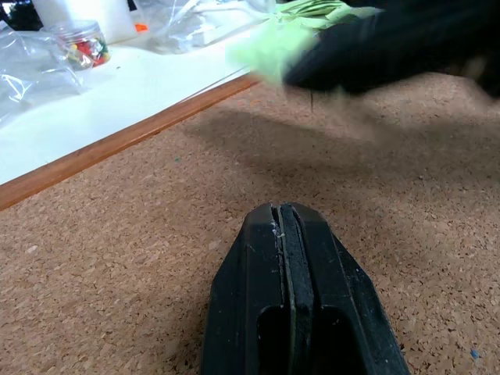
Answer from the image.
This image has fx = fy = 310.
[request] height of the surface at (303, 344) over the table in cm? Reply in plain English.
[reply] Its height is 2.9 cm.
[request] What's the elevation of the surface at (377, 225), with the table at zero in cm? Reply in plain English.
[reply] Its height is 0.0 cm.
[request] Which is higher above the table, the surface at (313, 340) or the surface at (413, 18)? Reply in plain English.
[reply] It's the surface at (413, 18).
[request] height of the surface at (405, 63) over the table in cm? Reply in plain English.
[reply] Its height is 5.2 cm.
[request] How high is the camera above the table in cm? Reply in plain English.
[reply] It's 9.1 cm up.
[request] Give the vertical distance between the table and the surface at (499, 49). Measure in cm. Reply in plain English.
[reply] It's 5.5 cm up.
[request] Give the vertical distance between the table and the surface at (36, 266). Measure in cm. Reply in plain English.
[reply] It's 0.0 cm up.
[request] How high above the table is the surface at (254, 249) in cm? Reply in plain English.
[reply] It's 3.6 cm up.
